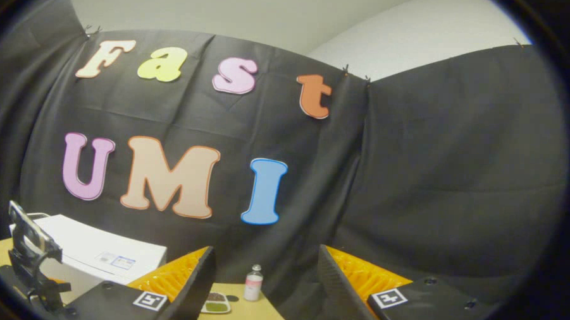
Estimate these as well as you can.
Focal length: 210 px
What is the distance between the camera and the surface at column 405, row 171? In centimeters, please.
The camera is 77.3 centimeters from the surface at column 405, row 171.
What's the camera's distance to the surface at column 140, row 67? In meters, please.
Its depth is about 0.679 meters.
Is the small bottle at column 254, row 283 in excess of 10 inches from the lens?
Yes.
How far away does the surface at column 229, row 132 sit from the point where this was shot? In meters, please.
Somewhere near 0.818 meters.
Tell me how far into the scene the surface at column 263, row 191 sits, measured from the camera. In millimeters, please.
Approximately 847 millimeters.
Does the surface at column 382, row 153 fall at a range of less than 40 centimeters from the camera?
No.
